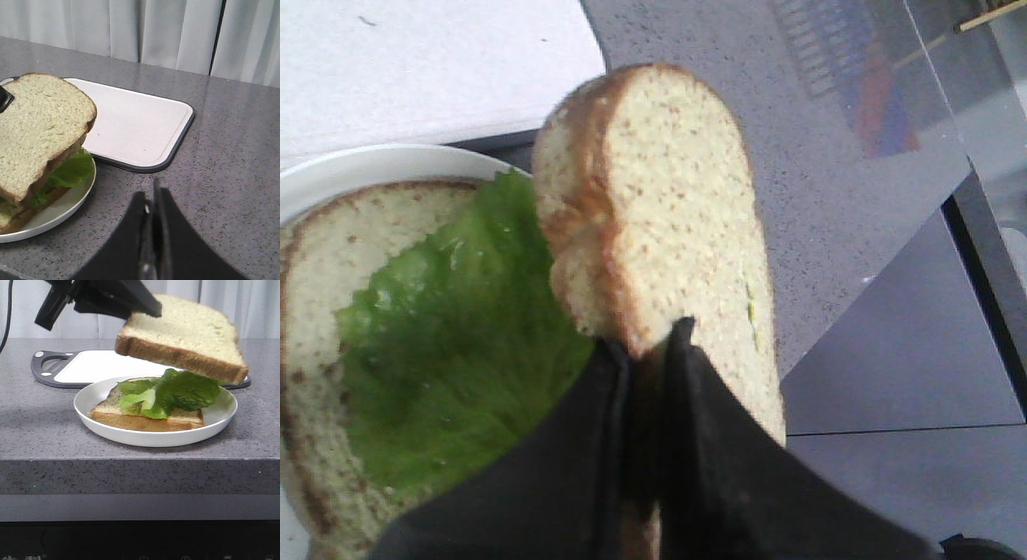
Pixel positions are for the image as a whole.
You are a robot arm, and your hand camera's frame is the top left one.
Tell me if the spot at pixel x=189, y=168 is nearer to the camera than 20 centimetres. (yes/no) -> No
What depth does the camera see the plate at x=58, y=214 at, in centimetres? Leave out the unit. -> 33.2
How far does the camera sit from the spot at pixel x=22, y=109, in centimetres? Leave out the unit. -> 31.7
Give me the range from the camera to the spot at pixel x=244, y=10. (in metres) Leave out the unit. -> 0.680
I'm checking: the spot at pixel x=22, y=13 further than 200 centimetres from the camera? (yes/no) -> No
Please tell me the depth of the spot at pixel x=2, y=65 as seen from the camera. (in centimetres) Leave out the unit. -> 71.1
